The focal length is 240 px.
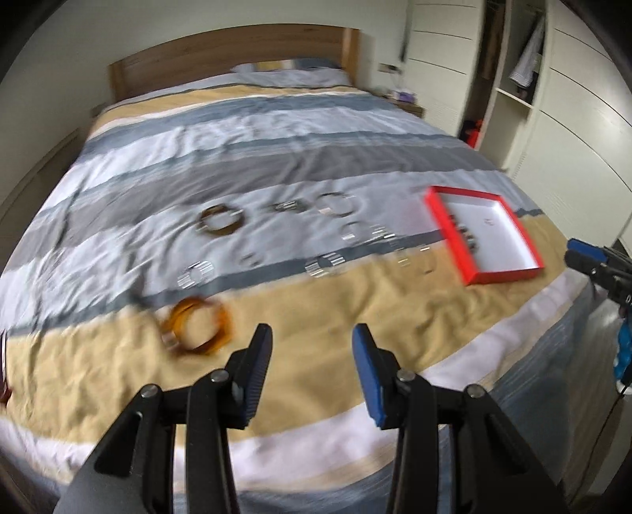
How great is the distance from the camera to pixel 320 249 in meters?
0.337

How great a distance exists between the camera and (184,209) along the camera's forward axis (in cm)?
37.8

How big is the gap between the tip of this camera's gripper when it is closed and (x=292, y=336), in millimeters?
127

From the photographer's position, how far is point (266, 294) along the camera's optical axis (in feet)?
0.930

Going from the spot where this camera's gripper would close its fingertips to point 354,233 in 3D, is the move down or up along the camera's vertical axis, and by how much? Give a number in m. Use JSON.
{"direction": "up", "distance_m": 0.084}

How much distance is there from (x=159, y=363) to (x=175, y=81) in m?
1.816

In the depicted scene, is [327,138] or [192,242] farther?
[327,138]

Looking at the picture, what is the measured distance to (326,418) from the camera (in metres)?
0.199

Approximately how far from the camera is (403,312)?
0.899ft

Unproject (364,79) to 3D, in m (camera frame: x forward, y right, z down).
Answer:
(1.561, 0.432, -1.562)

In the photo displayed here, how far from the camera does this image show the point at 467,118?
123.6 cm

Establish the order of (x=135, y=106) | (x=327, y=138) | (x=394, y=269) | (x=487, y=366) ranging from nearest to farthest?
(x=487, y=366) < (x=394, y=269) < (x=327, y=138) < (x=135, y=106)

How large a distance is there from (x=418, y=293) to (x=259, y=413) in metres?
0.232

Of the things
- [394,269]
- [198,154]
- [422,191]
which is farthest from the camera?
[198,154]

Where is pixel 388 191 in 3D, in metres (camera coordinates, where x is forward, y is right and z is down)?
(0.440, 0.145, -0.144)

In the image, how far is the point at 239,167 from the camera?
18.81 inches

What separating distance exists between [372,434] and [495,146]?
1.958m

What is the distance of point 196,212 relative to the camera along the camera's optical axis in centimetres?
37.5

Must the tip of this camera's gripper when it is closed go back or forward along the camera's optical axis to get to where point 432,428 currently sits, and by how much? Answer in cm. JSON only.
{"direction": "back", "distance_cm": 8.1}

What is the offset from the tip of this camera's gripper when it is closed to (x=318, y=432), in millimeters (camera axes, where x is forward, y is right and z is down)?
(58, 5, 120)

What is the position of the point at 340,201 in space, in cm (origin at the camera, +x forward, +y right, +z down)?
(41.5, 4.8, -11.4)

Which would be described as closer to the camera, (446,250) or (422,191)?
(446,250)

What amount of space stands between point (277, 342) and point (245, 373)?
172mm

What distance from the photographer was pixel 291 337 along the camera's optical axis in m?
0.248

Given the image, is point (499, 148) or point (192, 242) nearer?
point (192, 242)

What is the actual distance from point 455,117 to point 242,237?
1771mm

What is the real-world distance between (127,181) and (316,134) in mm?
537
